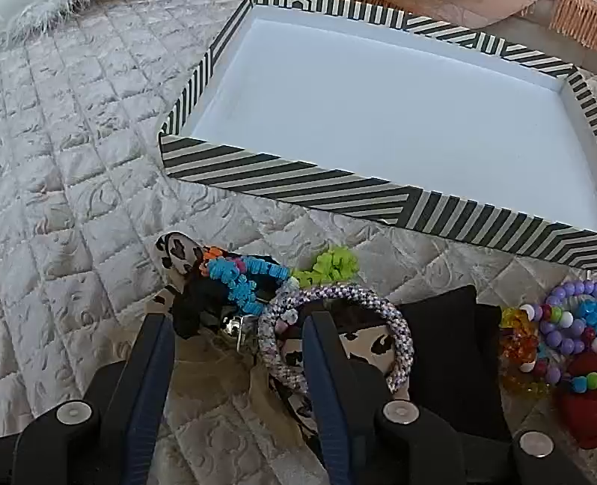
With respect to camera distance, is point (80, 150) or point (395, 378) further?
point (80, 150)

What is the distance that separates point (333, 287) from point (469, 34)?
0.317m

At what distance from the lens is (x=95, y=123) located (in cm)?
30.8

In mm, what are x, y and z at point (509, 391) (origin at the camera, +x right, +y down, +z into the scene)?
(112, 79, 216)

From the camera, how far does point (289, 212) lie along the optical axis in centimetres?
27.3

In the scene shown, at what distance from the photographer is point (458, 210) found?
0.816ft

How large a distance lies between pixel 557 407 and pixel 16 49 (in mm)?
524

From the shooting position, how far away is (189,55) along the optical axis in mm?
372

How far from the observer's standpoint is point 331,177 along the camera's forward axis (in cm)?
24.9

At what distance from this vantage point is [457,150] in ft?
1.051

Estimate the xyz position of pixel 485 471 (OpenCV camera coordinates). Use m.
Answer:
(0.035, 0.042, 0.072)

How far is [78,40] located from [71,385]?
33.9 centimetres

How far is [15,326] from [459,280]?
247 millimetres

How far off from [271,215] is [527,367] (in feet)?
0.548

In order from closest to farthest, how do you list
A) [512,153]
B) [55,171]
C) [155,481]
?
[155,481] < [55,171] < [512,153]

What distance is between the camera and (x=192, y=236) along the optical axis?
10.10 inches

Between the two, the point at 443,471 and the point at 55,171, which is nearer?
the point at 443,471

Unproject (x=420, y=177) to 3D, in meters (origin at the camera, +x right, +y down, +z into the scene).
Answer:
(0.082, -0.042, 0.299)

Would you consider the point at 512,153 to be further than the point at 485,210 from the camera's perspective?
Yes

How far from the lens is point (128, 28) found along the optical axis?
1.299ft

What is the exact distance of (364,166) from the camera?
0.299 metres

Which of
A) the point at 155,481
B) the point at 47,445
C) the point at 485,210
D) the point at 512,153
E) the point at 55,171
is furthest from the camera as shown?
the point at 512,153

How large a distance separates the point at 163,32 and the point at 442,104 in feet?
0.874
